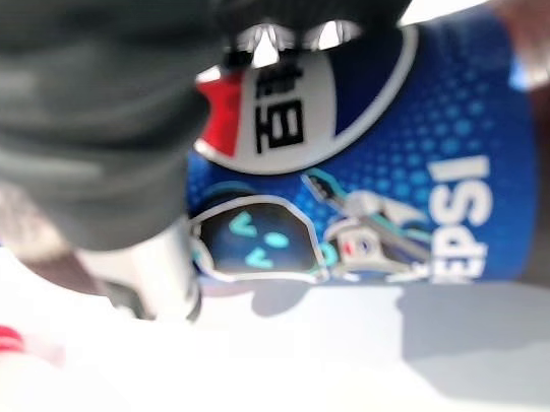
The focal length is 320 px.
What distance is the spot at pixel (429,243) from the camera at?
a) 45 millimeters b) 66 millimeters c) 97 millimeters d) 31 millimeters
-> b
How far off is the spot at pixel (281,226) from whoever took this picture?
a) 72 millimeters b) 34 millimeters c) 8 millimeters d) 16 millimeters
-> a
distance camera the spot at pixel (435,270)
a) 70 millimeters b) 417 millimeters c) 230 millimeters d) 127 millimeters
-> a
Is distance camera to the spot at pixel (130,213) smaller than 98 millimeters?
a) No b) Yes
-> b
